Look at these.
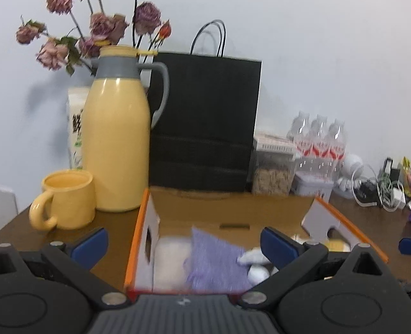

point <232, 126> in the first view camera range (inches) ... 21.5
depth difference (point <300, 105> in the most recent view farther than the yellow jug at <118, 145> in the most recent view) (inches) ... 9.5
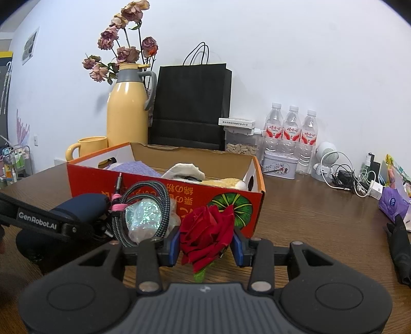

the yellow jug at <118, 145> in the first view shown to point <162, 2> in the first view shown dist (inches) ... 17.6
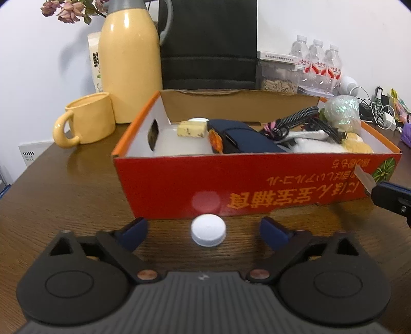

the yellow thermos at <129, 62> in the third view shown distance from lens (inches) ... 12.1
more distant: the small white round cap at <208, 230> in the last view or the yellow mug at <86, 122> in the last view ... yellow mug
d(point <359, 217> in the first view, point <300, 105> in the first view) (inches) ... 14.0
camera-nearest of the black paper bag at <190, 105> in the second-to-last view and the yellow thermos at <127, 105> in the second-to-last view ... yellow thermos
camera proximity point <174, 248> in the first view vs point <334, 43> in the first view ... point <174, 248> in the first view
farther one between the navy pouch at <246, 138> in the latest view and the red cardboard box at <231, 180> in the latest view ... navy pouch
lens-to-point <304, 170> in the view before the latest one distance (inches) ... 24.0
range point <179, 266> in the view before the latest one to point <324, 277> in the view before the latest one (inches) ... 6.7
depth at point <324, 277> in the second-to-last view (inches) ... 2.1
